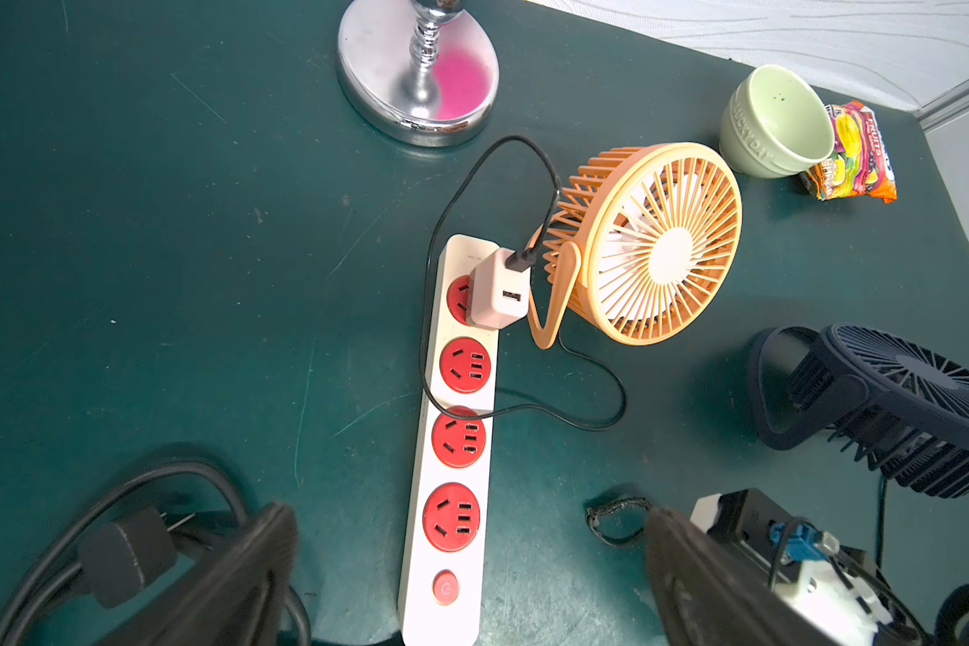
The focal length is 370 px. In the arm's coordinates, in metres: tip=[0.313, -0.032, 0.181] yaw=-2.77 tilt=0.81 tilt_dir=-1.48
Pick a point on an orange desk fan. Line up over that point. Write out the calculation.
Orange desk fan: pixel (643, 234)
Spot straight below the gripper: (402, 474)
Error right in the image: about 0.132 m
Error up in the image: about 0.136 m
Image right, in the arm's axes = (cos(yaw), sin(yaw)) = (cos(-2.77), sin(-2.77)) = (-0.932, -0.363)
Image up, in the arm's axes = (-sin(yaw), cos(yaw)) = (0.363, -0.932)
Move = error right * image right + error up * image up = 0.132 * (-0.932, -0.363) + 0.136 * (0.363, -0.932) = (-0.074, -0.175) m
Target = tip + move = (0.313, -0.032) + (-0.074, -0.175) = (0.239, -0.207) m
Distance to move = sqrt((-0.074)^2 + (-0.175)^2) = 0.190 m
Lined up to begin with (within 0.02 m)? 0.190 >= 0.02, so no
